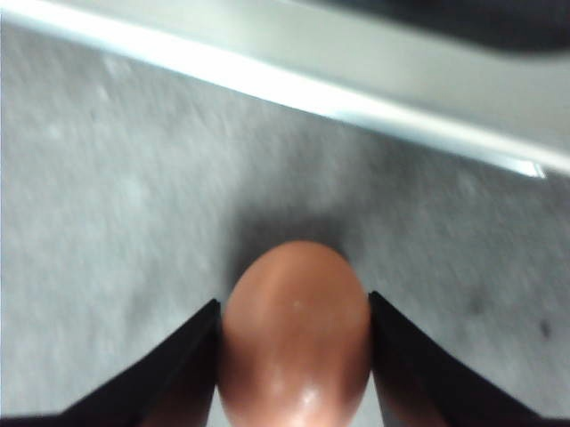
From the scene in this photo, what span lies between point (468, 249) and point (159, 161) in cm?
10.8

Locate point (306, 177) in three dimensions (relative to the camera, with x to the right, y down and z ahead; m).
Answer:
(0.005, -0.012, 0.136)

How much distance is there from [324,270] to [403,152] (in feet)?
0.181

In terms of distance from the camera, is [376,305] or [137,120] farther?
[137,120]

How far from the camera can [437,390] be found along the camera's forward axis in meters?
0.073

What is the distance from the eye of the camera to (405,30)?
0.133m

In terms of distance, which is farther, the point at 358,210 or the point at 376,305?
the point at 358,210

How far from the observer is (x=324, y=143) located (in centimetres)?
13.6

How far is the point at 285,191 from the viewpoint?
136 millimetres

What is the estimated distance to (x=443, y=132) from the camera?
5.27 inches

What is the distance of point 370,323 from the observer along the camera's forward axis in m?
0.102

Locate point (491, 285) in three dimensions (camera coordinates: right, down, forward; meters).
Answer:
(0.066, 0.024, 0.134)

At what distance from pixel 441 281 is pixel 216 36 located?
4.41 inches

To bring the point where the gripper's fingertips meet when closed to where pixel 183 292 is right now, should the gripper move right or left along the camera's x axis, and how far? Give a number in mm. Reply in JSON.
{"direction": "left", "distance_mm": 38}

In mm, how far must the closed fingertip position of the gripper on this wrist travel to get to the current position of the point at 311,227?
28

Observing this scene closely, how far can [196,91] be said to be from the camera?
5.42 inches

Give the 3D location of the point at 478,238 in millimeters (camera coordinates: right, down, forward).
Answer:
(62, 9, 134)

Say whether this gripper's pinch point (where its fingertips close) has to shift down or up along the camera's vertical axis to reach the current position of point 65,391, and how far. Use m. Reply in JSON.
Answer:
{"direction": "down", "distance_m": 0.032}

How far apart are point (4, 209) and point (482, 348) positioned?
0.554ft

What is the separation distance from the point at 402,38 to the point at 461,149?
0.041 metres

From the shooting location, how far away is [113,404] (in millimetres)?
69

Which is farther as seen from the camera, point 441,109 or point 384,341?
point 441,109

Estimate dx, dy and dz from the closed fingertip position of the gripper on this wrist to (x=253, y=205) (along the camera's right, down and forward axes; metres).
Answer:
(-0.014, -0.032, 0.014)

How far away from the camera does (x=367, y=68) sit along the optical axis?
5.30 inches

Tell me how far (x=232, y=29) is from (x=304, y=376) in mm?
112
